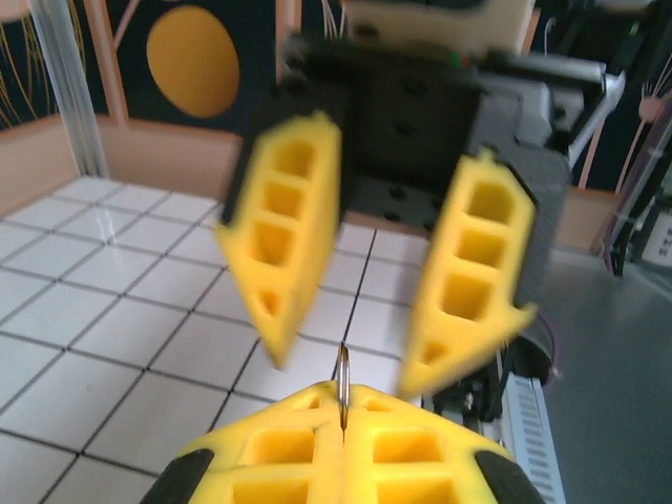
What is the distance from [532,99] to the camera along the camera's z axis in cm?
11.2

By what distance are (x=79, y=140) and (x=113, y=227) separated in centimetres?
28.6

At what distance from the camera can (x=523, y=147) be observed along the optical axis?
107 millimetres

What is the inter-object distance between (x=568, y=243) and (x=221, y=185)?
2.191ft

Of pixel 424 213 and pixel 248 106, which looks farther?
pixel 248 106

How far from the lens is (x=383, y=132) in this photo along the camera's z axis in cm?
13.6

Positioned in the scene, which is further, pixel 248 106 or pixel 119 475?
pixel 248 106

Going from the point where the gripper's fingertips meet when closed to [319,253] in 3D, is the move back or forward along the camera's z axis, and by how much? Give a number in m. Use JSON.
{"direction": "forward", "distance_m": 0.034}

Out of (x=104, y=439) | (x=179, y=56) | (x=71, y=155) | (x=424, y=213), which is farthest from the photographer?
(x=71, y=155)

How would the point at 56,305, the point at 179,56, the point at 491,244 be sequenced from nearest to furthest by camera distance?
the point at 491,244 → the point at 56,305 → the point at 179,56

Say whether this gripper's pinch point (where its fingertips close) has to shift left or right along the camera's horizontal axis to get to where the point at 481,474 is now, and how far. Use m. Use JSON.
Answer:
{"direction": "right", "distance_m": 0.020}

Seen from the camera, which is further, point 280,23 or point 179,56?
point 179,56

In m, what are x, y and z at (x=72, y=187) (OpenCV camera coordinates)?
(-0.500, -0.128, 0.789)

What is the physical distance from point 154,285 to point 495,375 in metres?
0.449

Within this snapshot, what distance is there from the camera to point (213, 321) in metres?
0.520

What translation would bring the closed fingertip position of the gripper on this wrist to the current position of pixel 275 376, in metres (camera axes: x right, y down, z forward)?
(-0.066, 0.100, 0.363)

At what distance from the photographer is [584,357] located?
0.514m

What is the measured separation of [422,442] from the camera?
0.072 metres

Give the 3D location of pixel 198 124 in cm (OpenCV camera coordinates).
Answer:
(-25.8, -24.8, 79.0)

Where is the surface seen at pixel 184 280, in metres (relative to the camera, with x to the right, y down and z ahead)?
(-0.211, 0.037, 0.583)

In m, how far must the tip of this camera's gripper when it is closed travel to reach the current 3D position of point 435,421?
0.027

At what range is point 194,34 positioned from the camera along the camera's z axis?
2.315 feet

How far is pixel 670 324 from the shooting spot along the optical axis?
577 mm

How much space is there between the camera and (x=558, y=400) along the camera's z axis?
0.456 m

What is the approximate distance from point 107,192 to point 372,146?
0.779 meters

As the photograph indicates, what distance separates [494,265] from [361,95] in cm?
6.5

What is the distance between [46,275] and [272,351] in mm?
603
